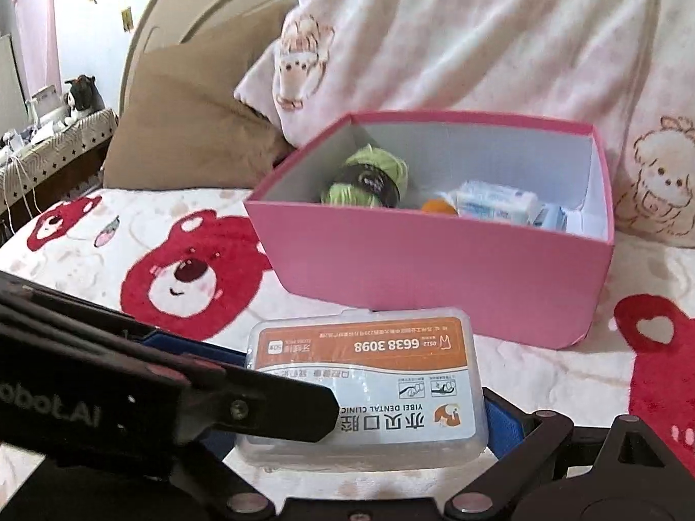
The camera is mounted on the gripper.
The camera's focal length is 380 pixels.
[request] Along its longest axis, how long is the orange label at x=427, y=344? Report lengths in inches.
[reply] approximately 2.9 in
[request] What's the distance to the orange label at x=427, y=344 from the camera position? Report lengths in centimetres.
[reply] approximately 12.6 cm
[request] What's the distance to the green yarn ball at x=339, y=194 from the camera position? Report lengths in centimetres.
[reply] approximately 34.9 cm
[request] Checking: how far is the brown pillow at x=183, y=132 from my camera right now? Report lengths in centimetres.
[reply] approximately 56.3 cm
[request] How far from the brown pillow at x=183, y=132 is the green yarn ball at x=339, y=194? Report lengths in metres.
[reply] approximately 0.413 m
